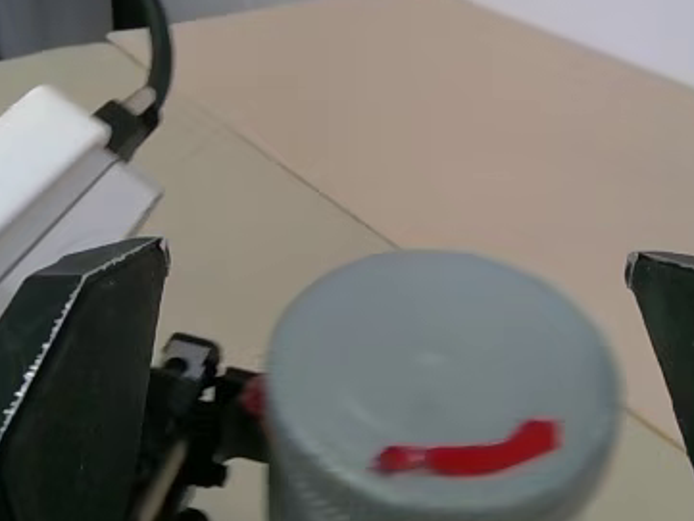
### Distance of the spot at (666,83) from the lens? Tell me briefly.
Measured from the camera, the spot at (666,83) is 0.675m away.

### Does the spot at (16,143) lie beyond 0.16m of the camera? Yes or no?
No

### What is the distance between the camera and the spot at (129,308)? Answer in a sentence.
Judging by eye, the spot at (129,308) is 0.087m from the camera.

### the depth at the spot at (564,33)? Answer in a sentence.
The spot at (564,33) has a depth from the camera of 0.739m.

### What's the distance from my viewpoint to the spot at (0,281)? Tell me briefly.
The spot at (0,281) appears at a camera distance of 0.106m.

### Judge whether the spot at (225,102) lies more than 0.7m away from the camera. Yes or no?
No

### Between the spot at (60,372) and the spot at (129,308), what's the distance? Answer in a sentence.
The spot at (60,372) and the spot at (129,308) sit about 0.020m from each other.

